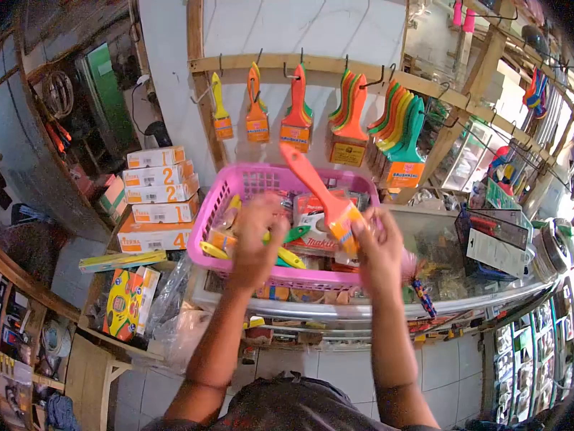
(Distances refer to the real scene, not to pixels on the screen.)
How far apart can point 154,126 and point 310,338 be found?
123.2cm

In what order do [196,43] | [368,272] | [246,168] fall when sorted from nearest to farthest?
[368,272] < [196,43] < [246,168]

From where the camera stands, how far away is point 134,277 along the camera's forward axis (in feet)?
1.584

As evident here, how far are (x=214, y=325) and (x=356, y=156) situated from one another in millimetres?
416

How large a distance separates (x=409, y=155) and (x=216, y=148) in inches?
21.47

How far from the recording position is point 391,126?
42.7 cm

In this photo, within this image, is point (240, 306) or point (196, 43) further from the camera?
point (196, 43)

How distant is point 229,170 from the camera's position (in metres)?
0.589

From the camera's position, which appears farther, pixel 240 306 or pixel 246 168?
pixel 246 168

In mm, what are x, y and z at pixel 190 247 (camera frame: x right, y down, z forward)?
(-198, 66, 421)

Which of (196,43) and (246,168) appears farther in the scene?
(246,168)

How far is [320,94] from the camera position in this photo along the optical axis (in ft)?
1.672

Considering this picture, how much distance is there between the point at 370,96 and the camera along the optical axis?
1.625 feet

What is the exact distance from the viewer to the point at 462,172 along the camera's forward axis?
1934mm

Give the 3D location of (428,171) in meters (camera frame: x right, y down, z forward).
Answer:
(0.502, -0.157, 0.657)

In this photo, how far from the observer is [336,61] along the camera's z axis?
41.1 centimetres

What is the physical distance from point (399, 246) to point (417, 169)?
9.34 inches

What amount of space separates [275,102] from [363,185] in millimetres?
325

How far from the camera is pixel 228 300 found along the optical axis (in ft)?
1.019

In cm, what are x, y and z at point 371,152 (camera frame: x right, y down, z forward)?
(20.0, -14.9, 48.2)

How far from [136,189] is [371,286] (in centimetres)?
70.1

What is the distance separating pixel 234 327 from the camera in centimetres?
31.3

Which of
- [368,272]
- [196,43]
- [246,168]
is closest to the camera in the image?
[368,272]
